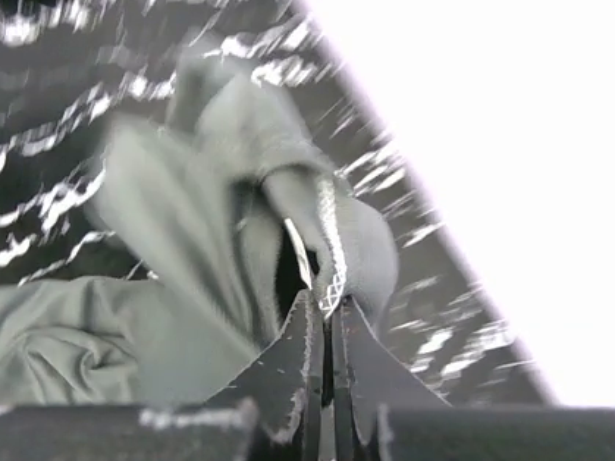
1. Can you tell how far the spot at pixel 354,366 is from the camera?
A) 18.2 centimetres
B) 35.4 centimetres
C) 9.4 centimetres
C) 9.4 centimetres
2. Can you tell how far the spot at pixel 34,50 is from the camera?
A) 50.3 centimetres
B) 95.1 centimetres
A) 50.3 centimetres
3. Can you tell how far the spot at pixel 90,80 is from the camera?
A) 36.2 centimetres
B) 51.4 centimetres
B) 51.4 centimetres
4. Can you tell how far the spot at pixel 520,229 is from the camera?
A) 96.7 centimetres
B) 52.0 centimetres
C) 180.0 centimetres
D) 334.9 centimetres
B) 52.0 centimetres
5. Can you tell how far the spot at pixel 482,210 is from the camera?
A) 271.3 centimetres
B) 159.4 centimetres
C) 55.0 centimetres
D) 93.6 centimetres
C) 55.0 centimetres
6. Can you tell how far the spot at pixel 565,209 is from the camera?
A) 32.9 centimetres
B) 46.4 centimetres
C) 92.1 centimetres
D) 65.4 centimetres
B) 46.4 centimetres
